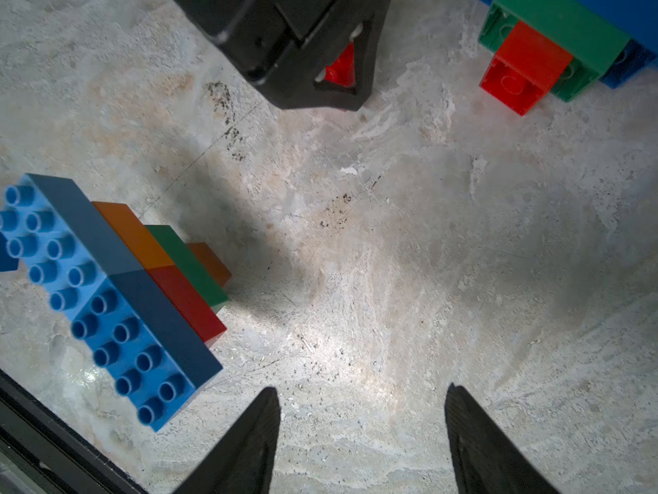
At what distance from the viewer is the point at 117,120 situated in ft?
0.747

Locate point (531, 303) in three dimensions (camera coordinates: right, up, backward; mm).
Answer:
(125, -32, -160)

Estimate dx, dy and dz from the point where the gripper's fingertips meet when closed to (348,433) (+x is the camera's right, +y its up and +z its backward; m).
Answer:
(0.005, -0.072, -0.099)

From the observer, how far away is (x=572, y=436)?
15.8 centimetres

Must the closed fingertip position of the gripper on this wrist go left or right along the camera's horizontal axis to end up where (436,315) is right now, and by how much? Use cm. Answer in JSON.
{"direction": "right", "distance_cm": 6.1}

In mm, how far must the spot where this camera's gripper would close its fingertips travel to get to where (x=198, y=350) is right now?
88

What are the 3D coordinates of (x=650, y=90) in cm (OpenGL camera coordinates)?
(18.1, 8.2, -13.8)

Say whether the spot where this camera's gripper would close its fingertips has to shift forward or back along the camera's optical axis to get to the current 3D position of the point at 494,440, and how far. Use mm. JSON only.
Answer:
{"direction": "back", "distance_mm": 28}

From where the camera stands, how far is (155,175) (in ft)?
0.728

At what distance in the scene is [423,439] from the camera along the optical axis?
0.181 m

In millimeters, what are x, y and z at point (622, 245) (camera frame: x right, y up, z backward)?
(172, 1, -146)

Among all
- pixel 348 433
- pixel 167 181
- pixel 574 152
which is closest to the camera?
pixel 574 152

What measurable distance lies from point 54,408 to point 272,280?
0.225 meters

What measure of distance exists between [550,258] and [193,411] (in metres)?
0.270

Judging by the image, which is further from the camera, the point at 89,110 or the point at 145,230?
the point at 89,110

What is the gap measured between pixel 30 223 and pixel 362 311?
0.175m

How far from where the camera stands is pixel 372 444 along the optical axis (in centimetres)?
19.0

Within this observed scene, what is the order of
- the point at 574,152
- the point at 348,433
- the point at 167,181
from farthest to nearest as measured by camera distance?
the point at 167,181
the point at 348,433
the point at 574,152

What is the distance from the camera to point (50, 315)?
0.254 meters

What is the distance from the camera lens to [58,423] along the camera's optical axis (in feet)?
0.848

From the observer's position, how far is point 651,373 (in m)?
0.145

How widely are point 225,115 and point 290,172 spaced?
62 millimetres

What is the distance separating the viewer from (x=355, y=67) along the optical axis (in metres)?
0.147

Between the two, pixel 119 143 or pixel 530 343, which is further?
pixel 119 143

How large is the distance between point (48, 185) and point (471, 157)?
22.8 cm

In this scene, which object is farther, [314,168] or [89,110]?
[89,110]

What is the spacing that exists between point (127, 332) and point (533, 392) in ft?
0.736
